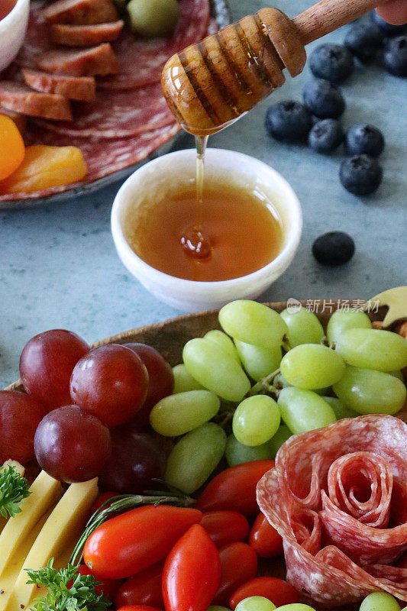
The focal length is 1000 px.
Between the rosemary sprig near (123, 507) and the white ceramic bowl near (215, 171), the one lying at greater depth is the white ceramic bowl.
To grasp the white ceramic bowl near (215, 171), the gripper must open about 77 mm.
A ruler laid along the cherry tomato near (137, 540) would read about 37 mm.
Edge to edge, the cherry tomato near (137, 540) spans 17 mm.
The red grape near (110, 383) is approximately 25 mm in width.
